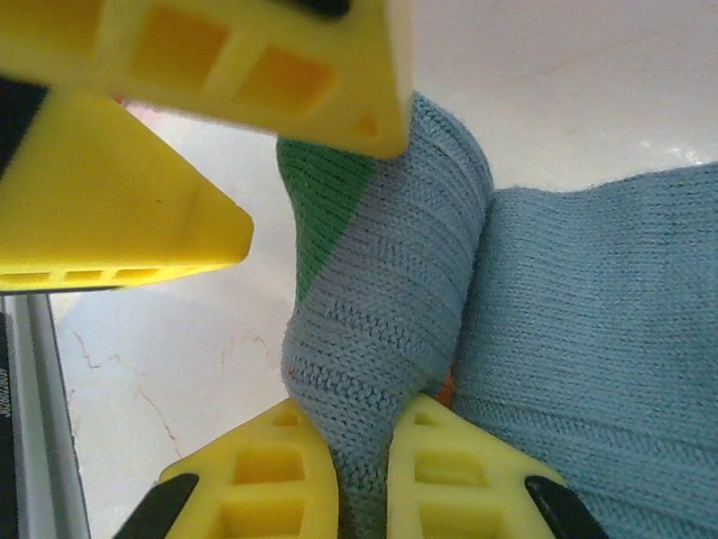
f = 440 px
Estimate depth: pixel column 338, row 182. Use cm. The camera is 7.7 cm from pixel column 338, row 182.
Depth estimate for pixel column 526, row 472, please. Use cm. Estimated at 6.4 cm.
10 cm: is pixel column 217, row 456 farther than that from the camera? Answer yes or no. No
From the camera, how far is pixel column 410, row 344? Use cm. Pixel column 410, row 344 sits about 7.5 cm away.
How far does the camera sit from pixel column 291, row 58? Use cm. Looks like 5.0 cm.
